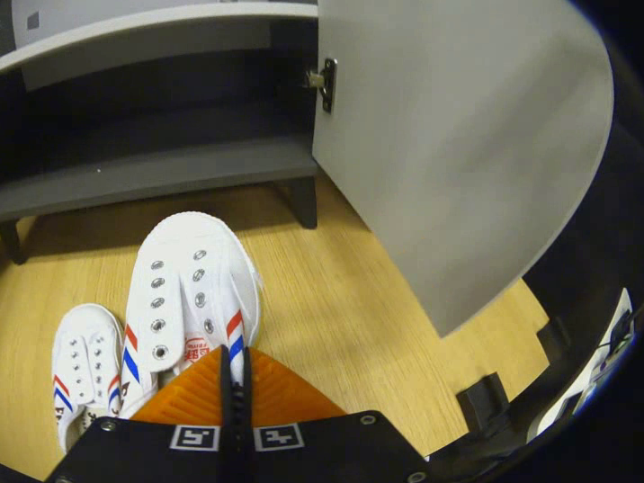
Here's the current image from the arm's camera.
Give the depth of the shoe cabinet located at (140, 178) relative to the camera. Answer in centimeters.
~26.3cm
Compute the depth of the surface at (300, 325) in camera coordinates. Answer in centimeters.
~32.9cm
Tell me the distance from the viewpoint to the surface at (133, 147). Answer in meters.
~0.304m
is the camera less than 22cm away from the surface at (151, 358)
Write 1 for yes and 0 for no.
1
